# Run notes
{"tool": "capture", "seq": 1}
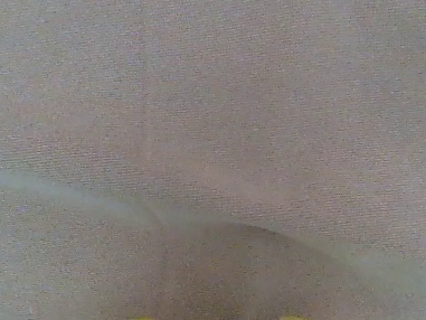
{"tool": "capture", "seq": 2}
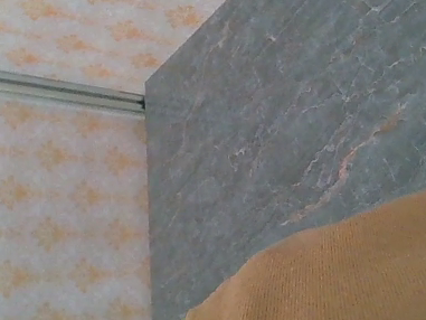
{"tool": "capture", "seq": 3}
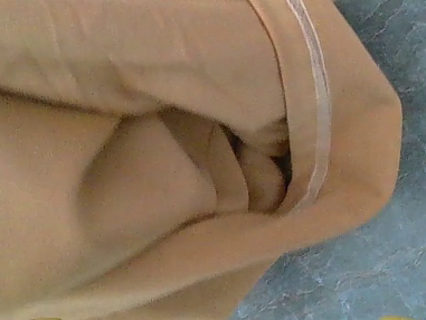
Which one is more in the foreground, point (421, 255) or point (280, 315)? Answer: Point (421, 255), I think.
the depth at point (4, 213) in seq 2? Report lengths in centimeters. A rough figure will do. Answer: Its depth is about 72 centimetres.
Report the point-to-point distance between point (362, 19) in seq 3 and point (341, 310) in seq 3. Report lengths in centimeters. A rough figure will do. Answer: ~15 centimetres
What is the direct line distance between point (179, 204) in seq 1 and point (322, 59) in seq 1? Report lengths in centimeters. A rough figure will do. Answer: Straight line: 5 centimetres.
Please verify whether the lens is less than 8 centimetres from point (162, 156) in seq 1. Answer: No
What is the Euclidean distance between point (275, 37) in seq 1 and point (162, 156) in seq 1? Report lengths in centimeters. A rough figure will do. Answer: Estimated: 4 centimetres.
